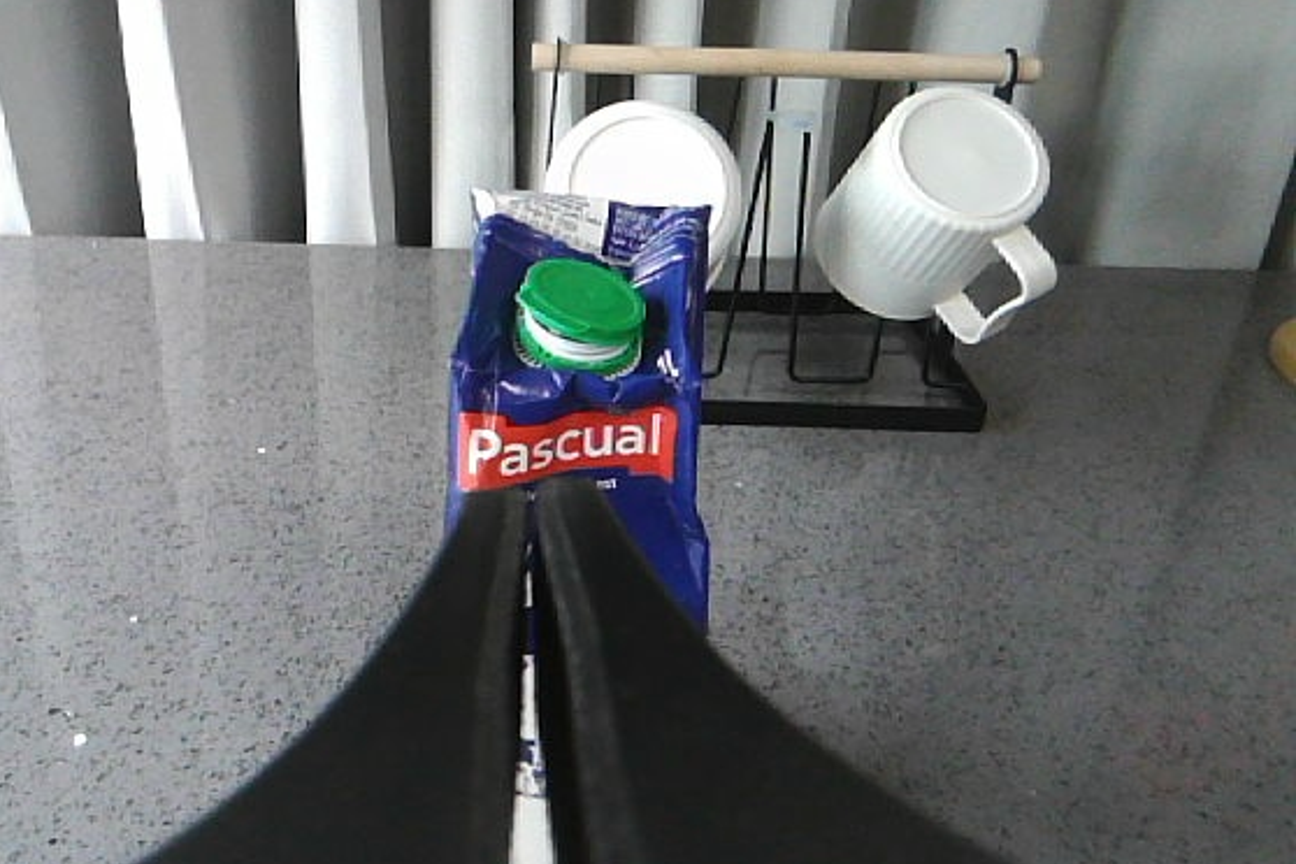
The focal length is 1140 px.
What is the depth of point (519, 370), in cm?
26.4
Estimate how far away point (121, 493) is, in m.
0.513
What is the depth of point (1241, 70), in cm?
71.8
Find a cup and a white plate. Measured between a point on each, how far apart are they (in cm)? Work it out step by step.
Cup: at (948, 182), depth ≈ 50.6 cm
White plate: at (649, 154), depth ≈ 50.0 cm
Offset in the image plane ≈ 13.3 cm
Depth offset = 50.6 − 50.0 = 0.6 cm
Distance = √(offset in the image plane² + depth offset²) = √(13.3² + 0.6²) = 13.3 cm
